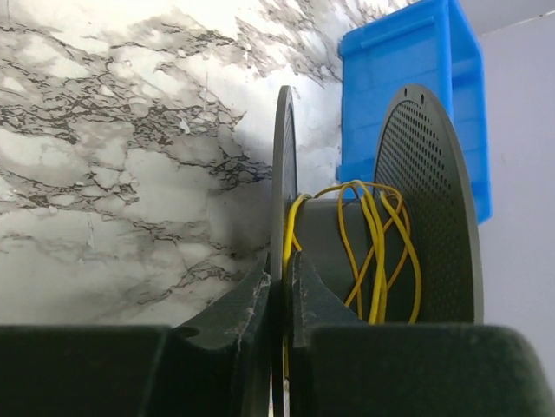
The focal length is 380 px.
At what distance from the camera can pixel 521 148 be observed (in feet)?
2.272

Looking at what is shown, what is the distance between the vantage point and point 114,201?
20.3cm

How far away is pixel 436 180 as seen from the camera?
0.467 feet

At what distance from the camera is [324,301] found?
0.092m

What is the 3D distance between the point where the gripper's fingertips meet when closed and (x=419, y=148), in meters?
0.075

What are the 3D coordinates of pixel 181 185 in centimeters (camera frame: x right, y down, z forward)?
(-5.8, -1.4, 23.6)

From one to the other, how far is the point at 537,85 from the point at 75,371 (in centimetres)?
86.3

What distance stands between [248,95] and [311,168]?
0.091 meters

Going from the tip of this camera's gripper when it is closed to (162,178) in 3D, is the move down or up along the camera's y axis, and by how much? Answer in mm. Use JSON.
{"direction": "up", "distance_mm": 38}

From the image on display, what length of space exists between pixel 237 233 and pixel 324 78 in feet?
0.631

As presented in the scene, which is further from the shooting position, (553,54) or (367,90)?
(553,54)

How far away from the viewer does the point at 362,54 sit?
37.8cm

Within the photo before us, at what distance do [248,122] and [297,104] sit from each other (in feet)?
0.223

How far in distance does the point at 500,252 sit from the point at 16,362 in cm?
82.0

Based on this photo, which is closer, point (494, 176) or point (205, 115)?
point (205, 115)

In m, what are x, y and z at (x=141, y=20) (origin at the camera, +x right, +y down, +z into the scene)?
(-0.079, -0.109, 0.224)

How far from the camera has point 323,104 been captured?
14.35 inches

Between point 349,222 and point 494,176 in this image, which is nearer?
point 349,222

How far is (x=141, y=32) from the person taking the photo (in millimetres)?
223

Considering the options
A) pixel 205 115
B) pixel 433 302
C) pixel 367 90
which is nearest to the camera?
pixel 433 302

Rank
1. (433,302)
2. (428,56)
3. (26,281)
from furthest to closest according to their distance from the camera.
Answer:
(428,56) → (26,281) → (433,302)

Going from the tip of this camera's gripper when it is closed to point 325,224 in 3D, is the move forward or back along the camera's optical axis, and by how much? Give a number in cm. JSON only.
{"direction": "forward", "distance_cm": 2.5}

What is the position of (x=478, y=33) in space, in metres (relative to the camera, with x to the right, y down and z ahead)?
(0.415, -0.362, 0.747)

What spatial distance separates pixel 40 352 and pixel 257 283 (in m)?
0.075

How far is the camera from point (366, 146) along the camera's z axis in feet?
1.163

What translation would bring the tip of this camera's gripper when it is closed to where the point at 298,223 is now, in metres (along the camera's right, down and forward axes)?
(0.007, -0.013, 0.027)

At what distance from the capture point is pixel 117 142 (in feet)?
0.680
